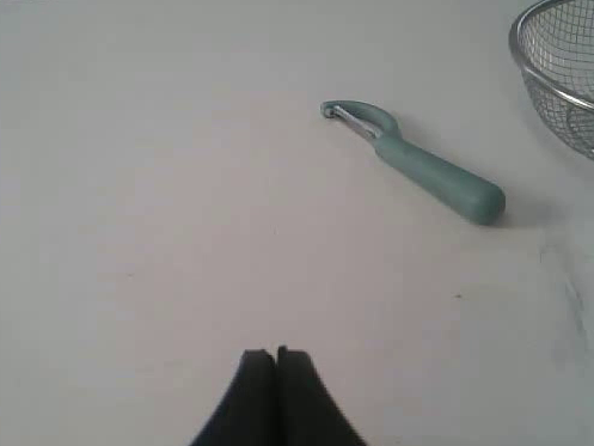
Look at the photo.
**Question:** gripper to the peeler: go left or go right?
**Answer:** right

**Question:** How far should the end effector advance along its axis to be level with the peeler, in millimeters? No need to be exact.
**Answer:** 258

